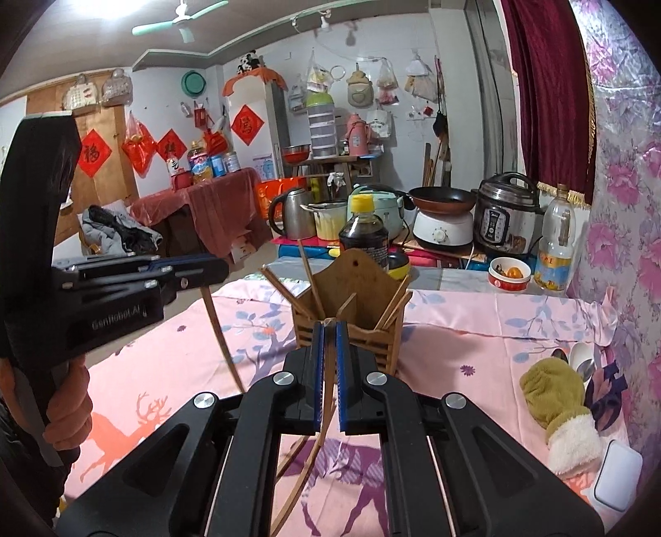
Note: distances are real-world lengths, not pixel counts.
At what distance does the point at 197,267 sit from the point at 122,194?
8.263ft

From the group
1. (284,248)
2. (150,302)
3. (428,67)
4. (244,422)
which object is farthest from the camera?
(428,67)

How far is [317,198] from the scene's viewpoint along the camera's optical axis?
218.9 centimetres

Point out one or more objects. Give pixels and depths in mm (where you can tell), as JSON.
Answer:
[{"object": "brown slatted wooden chopstick holder", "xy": [351, 297], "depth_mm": 353}, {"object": "white fleece cuff", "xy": [574, 446]}, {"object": "yellow cap", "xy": [362, 204], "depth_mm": 348}]

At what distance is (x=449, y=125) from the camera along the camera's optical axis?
1.719 metres

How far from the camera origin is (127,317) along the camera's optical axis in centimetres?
7.8

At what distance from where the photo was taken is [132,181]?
1787mm

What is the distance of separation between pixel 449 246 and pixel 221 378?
0.771 metres

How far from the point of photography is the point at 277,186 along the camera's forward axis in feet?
6.751

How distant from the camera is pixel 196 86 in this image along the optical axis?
2146 mm

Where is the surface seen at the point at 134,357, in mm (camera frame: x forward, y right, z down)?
(398, -425, 201)

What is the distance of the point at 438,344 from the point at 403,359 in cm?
7.5

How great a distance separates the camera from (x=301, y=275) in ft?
2.568

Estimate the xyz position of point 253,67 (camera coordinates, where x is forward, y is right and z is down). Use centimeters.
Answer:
(188.9, -78.1, -196.4)

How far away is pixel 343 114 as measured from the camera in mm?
2120

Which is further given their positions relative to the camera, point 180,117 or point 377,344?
point 180,117

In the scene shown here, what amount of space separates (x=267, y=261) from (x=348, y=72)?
1.947 m

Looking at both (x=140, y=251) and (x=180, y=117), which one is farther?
(x=180, y=117)
